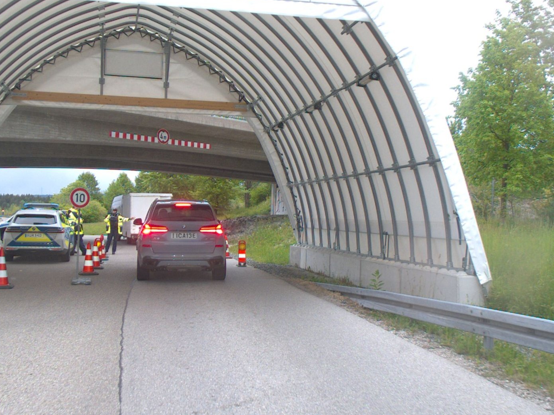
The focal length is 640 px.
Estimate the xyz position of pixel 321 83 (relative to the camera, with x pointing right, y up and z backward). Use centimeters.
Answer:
(98, 264, -1437)

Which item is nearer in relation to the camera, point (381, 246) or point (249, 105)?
point (381, 246)

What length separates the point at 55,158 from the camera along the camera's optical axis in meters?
39.1

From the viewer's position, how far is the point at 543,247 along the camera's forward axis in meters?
11.9

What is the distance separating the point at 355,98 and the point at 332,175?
3.58m

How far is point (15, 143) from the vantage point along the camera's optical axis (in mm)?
32577

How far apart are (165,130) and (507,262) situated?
23.9 m

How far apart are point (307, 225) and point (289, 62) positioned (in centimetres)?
595

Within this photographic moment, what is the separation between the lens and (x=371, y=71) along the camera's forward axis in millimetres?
12010

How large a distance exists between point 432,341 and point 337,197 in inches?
347

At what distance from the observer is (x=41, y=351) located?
6.78m

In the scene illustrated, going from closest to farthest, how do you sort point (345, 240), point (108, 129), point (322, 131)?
1. point (322, 131)
2. point (345, 240)
3. point (108, 129)

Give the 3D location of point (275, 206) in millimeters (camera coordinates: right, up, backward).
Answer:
(-130, 102, -52965)

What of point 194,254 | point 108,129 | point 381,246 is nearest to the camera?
point 194,254

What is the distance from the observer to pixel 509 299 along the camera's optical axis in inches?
399

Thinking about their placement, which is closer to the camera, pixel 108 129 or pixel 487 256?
pixel 487 256

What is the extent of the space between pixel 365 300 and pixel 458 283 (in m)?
1.56

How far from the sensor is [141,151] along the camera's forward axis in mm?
37435

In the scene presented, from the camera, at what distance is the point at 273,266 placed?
18661 millimetres

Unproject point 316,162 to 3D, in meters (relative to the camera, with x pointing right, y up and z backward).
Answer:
(1.06, 1.14, -17.33)

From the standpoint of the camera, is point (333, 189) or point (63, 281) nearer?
point (63, 281)

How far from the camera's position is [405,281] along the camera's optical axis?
12.3 metres

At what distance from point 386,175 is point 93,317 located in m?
6.78
